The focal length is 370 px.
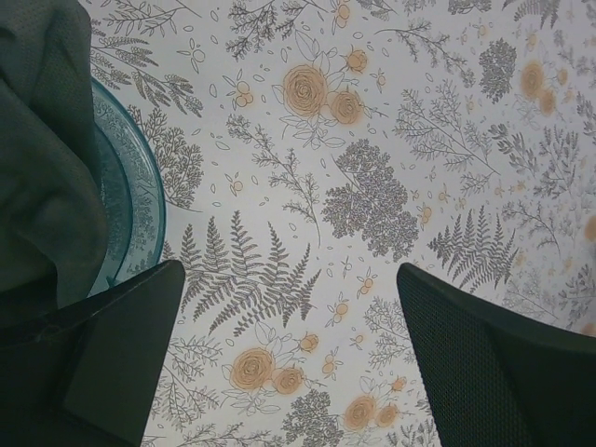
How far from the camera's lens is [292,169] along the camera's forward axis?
296 mm

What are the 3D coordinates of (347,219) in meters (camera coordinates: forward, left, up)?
(0.329, -0.051, 0.007)

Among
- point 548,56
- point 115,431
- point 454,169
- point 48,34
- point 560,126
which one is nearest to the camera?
point 115,431

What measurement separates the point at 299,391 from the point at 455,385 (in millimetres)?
273

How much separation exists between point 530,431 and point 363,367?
0.324m

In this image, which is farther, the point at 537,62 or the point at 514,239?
the point at 514,239

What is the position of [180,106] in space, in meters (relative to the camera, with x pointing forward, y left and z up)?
(0.250, 0.076, 0.083)

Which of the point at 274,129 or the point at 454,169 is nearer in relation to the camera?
the point at 274,129

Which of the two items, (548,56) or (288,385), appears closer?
(288,385)

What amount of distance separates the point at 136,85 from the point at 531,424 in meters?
0.258

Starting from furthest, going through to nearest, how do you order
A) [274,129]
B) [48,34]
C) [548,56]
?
1. [548,56]
2. [274,129]
3. [48,34]

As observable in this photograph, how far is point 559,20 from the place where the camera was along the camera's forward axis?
40.4 cm

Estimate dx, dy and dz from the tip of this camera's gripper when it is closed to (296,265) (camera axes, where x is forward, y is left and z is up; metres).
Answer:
(0.166, -0.006, -0.015)

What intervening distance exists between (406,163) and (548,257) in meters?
0.291

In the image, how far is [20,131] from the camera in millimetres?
137

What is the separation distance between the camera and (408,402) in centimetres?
41.5

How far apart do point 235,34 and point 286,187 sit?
11.7cm

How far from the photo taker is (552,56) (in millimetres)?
410

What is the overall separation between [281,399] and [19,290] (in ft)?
0.775

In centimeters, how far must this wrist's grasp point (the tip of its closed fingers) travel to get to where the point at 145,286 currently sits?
5.6

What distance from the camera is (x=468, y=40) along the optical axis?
1.156 feet

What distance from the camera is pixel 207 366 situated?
0.971 ft

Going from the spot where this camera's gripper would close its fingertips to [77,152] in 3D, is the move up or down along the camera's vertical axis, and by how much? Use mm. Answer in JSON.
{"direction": "up", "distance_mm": 51}

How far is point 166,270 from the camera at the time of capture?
0.134 meters

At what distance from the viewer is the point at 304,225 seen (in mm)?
311

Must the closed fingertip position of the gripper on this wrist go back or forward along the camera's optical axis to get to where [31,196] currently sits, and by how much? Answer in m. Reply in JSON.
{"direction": "forward", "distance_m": 0.025}

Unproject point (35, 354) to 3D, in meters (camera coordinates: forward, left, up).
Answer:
(0.067, 0.047, -0.024)
